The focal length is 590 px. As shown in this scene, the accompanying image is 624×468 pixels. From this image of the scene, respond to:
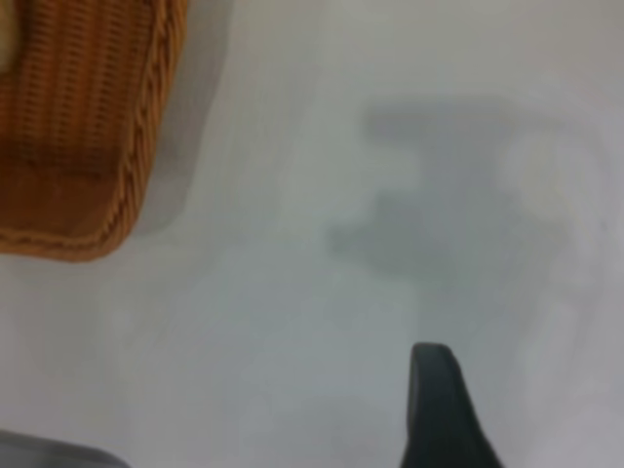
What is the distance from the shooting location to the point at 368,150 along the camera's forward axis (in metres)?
0.398

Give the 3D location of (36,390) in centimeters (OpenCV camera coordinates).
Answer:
(-19.4, 10.9, 43.0)

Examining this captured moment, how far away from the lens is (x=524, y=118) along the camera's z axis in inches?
15.45

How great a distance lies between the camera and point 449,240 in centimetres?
40.5

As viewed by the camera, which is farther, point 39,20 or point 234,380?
point 234,380

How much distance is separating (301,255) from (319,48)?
13.9 cm

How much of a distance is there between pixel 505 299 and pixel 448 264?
4.6 cm

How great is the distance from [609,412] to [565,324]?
7.2 centimetres

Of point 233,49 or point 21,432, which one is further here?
point 21,432

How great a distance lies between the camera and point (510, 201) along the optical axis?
0.400m

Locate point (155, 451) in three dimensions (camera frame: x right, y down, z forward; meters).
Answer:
(-0.110, 0.155, 0.434)

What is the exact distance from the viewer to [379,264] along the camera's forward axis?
0.409m

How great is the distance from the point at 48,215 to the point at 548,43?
0.329 metres

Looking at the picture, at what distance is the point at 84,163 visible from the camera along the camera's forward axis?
0.394 m

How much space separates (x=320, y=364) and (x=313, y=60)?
0.683 feet

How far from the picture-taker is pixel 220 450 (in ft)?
1.418

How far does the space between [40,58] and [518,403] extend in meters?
0.396

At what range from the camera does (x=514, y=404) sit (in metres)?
0.420

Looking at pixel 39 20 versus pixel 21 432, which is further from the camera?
pixel 21 432

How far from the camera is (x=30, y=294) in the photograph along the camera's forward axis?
1.378 ft

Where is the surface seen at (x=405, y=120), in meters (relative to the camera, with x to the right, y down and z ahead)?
(0.065, -0.079, 0.395)
